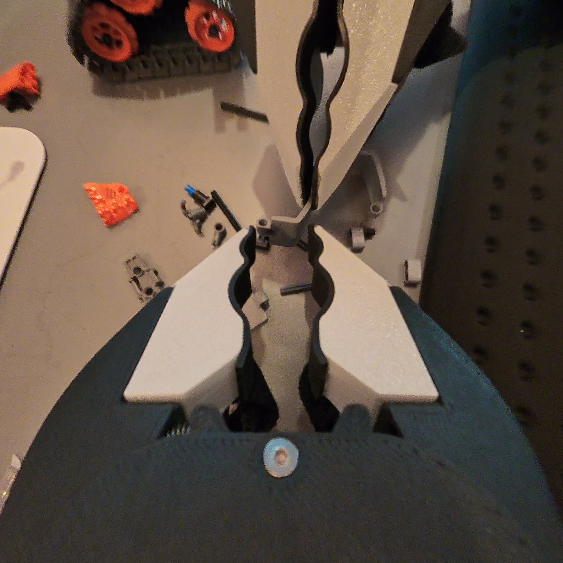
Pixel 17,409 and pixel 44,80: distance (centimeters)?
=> Roughly 24.7 cm in a straight line.
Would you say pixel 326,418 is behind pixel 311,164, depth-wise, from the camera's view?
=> Yes.
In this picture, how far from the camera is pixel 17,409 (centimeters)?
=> About 17.3 cm.
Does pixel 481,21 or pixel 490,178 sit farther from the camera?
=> Pixel 481,21 is the more distant one.
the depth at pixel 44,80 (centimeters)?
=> I'd say 22.2 cm.
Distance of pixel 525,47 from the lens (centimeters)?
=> I'd say 19.5 cm.
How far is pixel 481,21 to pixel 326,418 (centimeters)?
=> Approximately 31.5 cm.
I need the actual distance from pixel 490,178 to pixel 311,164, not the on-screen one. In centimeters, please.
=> ~12.2 cm
